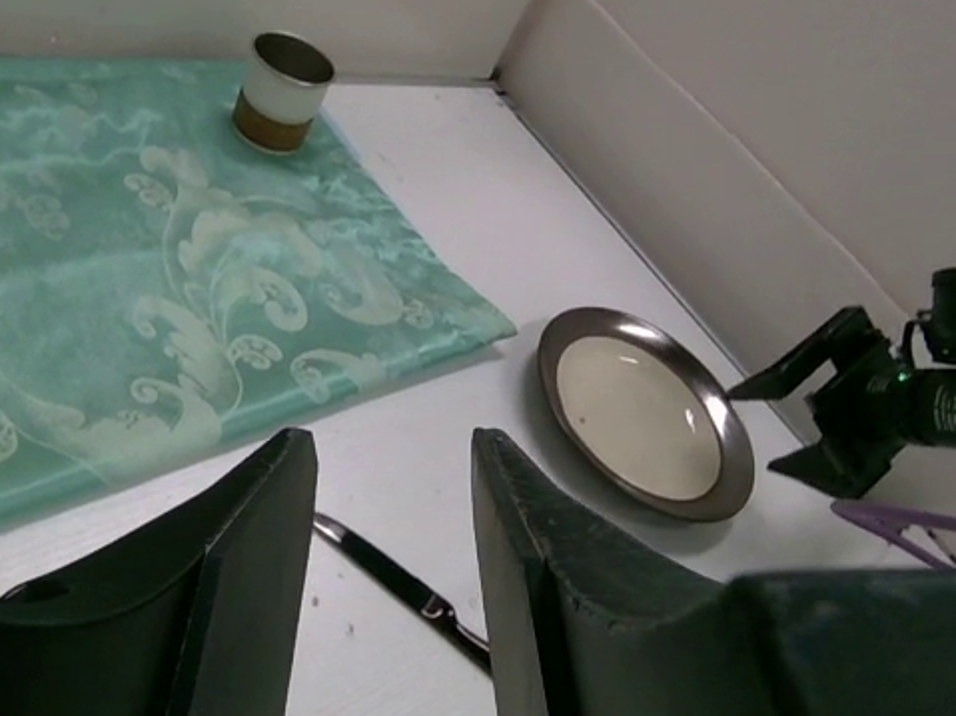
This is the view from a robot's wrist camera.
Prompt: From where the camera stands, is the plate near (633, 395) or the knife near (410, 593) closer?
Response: The knife.

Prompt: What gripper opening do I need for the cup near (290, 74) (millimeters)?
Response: 65 millimeters.

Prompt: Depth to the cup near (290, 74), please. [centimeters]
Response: 69.3 centimeters.

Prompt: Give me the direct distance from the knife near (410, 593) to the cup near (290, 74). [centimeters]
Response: 46.1 centimeters.

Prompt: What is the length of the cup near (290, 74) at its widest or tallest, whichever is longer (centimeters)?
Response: 10.2 centimeters.

